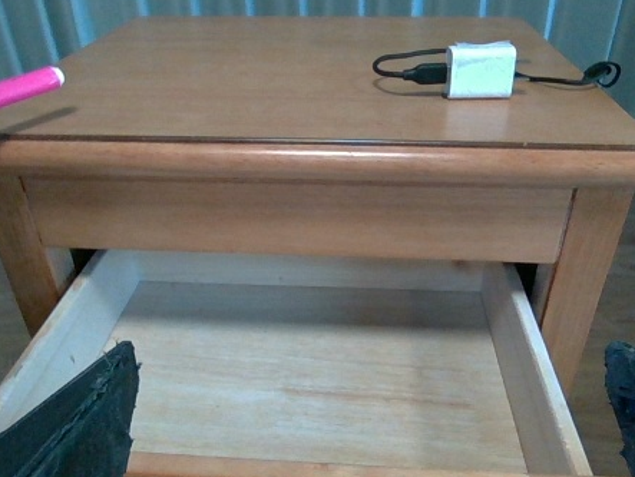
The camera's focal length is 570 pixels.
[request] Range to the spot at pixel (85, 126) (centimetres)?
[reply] 38.1 centimetres
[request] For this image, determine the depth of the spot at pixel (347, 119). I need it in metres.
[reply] 0.388 metres
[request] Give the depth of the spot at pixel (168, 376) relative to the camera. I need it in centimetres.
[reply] 45.6 centimetres
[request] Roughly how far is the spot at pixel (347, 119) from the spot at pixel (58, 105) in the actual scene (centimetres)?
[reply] 21.5 centimetres
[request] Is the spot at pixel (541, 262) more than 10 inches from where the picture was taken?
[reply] yep
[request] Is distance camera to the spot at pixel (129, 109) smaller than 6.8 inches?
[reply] nope
